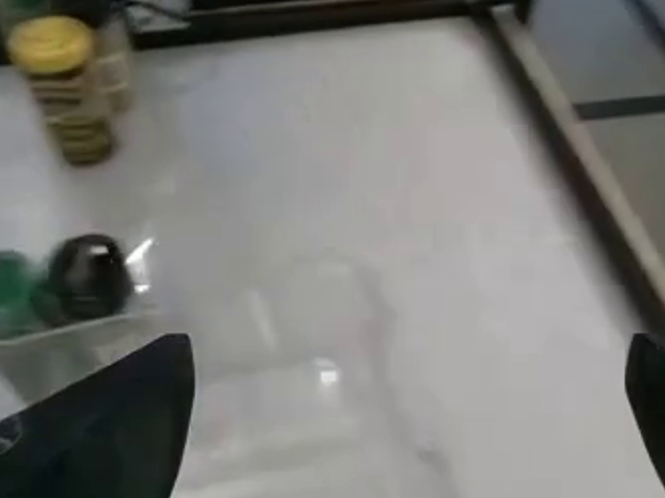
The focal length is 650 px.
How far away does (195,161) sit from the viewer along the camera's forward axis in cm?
54.4

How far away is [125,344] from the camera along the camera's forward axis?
38.7 centimetres

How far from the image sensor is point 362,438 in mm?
412

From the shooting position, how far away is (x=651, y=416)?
99 millimetres

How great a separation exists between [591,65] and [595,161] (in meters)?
1.635

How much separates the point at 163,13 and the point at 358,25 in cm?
18.6

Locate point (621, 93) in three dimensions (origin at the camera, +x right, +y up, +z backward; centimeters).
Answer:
(85.9, 46.2, -191.5)

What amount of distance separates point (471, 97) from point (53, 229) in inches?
14.64

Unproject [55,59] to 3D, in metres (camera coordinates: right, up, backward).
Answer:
(-0.185, 0.127, -0.450)

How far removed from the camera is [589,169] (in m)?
0.534

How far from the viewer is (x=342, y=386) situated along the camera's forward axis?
43.2 cm

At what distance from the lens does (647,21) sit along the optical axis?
2.137 metres

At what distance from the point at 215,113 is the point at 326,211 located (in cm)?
14.4

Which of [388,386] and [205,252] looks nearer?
[388,386]

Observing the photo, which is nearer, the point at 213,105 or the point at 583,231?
the point at 583,231

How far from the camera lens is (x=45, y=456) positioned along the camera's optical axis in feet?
0.216

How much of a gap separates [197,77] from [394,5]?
209 millimetres

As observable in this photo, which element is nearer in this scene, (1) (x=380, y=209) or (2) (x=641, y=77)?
(1) (x=380, y=209)

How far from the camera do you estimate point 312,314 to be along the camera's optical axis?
1.520ft

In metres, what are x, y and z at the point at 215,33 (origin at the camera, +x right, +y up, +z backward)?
(-0.109, 0.202, -0.626)

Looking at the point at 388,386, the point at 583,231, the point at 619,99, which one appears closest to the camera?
the point at 388,386

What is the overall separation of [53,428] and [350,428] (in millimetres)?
358

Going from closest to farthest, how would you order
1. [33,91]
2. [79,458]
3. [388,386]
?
[79,458] → [388,386] → [33,91]
